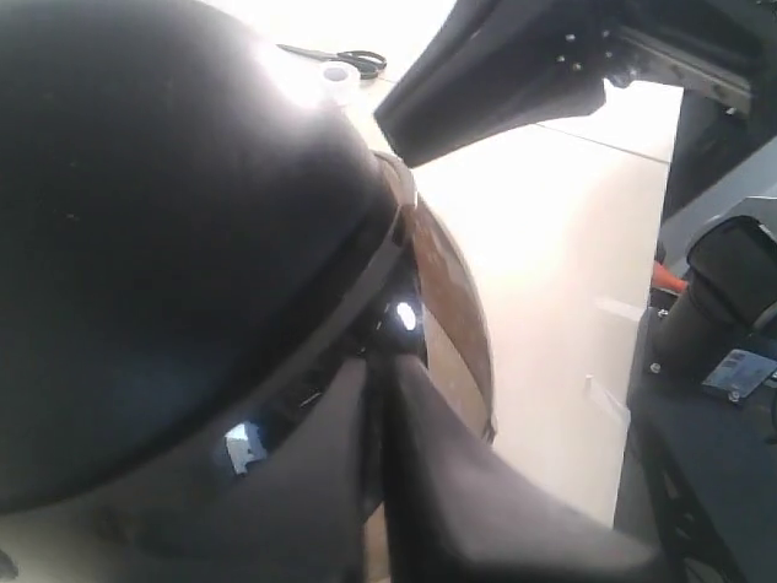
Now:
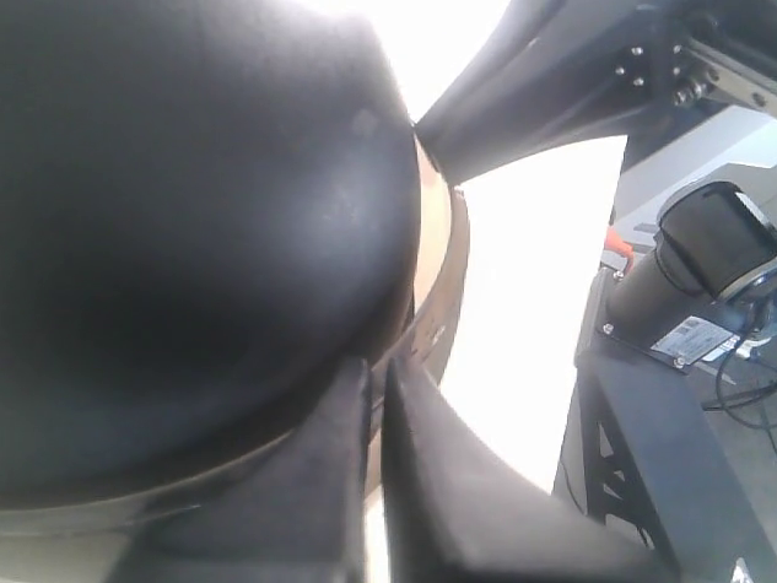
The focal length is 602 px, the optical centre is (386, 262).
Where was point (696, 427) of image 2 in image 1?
[760, 461]
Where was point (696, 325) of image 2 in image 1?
[742, 358]
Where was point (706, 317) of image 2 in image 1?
[750, 349]
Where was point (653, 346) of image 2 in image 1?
[704, 382]
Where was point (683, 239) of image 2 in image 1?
[710, 274]
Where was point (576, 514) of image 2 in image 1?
on the gripper
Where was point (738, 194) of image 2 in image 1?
[760, 226]
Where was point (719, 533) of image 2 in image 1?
out of view
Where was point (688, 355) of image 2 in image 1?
[741, 388]
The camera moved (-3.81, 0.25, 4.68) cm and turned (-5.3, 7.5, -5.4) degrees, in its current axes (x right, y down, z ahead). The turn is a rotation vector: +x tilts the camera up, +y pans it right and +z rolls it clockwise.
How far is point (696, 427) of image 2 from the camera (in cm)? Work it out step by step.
In image 1: (760, 461)
Lens distortion: small
Without the rotation = (760, 461) rotated by (5.3, -7.5, 5.4) degrees = (635, 418)
Parallax in x = 635 - 696 = -61 px
Pixels from centre = 635 - 386 = 249 px
Depth = (focal length * move right - pixels from centre * move ahead) / parallax = (602 * (-3.81) - 249 * 4.68) / (-61) = (-2293.62 - 1165.32) / (-61) = -3458.94 / (-61) = 56.7 cm
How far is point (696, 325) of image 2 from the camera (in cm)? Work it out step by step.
In image 1: (742, 358)
Lens distortion: small
Without the rotation = (742, 358) rotated by (5.3, -7.5, 5.4) degrees = (632, 324)
Parallax in x = 632 - 696 = -64 px
Pixels from centre = 632 - 386 = 246 px
Depth = (focal length * move right - pixels from centre * move ahead) / parallax = (602 * (-3.81) - 246 * 4.68) / (-64) = (-2293.62 - 1151.28) / (-64) = -3444.9 / (-64) = 53.8 cm
